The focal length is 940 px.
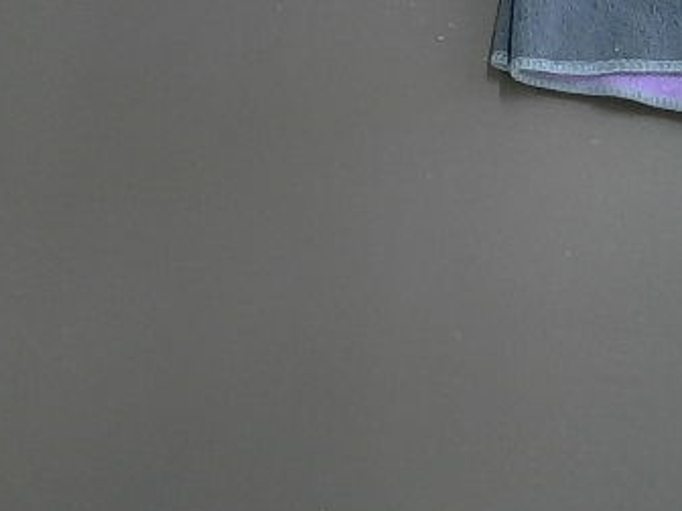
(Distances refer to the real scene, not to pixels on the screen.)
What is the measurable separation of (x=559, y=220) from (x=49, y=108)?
231mm

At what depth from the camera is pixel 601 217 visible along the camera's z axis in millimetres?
394

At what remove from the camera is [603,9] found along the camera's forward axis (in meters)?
0.408

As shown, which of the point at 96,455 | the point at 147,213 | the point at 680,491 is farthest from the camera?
the point at 147,213

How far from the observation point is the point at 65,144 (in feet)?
1.397

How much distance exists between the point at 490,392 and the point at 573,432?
0.037m

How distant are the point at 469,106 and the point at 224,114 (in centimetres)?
10.9

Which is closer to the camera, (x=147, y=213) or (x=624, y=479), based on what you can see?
(x=624, y=479)

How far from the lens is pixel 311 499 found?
1.234 feet

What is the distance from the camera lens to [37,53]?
1.440 ft

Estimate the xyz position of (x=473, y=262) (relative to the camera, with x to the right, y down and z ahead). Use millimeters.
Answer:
(56, 3, 395)

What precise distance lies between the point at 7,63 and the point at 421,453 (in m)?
0.254

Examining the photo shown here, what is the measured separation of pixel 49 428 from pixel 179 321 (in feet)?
0.215

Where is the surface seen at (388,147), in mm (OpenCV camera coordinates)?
(21, -48, 412)

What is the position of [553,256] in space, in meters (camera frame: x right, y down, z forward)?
(0.090, 0.001, 0.392)

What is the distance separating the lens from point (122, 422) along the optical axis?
0.391 m

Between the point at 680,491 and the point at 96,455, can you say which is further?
the point at 96,455

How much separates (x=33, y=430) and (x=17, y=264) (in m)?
0.071

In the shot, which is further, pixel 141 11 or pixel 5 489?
pixel 141 11

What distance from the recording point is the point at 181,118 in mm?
424

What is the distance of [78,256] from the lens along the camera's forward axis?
412 mm

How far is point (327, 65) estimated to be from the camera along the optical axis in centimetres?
42.4

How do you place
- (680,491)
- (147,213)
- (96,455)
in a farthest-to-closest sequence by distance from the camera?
(147,213), (96,455), (680,491)
